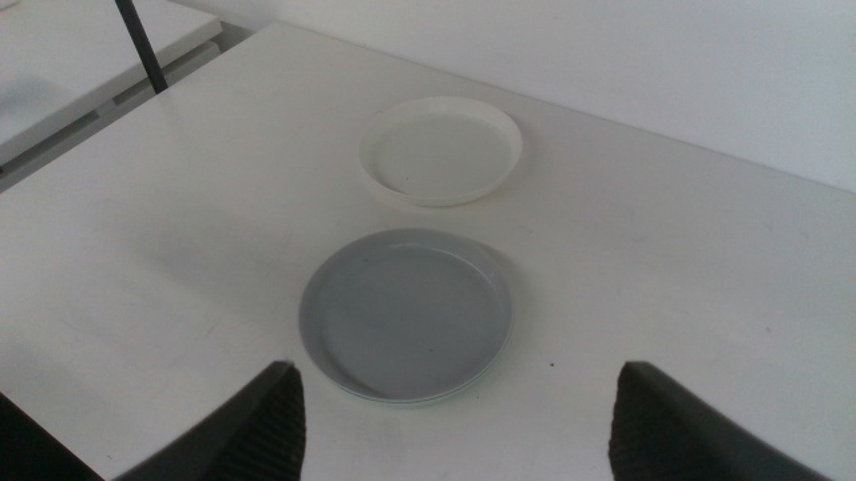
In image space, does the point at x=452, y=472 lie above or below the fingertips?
Below.
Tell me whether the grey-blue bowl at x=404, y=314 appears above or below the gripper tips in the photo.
Above.
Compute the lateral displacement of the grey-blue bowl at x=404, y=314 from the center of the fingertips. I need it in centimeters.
2.9cm to the left.
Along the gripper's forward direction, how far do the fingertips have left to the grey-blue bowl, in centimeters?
38.0cm.
